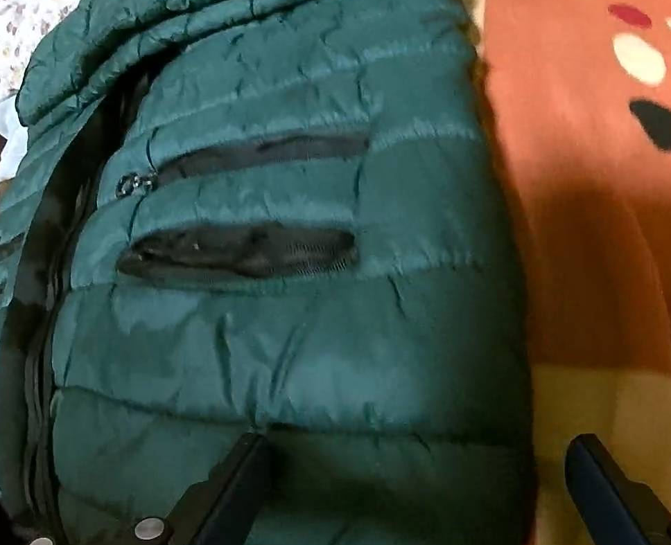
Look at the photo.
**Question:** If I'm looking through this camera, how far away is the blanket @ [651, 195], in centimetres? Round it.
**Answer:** Its depth is about 12 cm.

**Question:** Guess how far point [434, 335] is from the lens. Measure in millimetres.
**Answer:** About 106 mm from the camera.

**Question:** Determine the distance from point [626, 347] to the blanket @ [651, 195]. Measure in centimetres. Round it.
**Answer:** My estimate is 6 cm.

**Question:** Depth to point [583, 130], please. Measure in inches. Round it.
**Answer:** Looks like 6 in.

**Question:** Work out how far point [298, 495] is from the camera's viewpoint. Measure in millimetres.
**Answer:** The depth is 102 mm.

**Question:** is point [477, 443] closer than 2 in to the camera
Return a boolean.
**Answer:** false

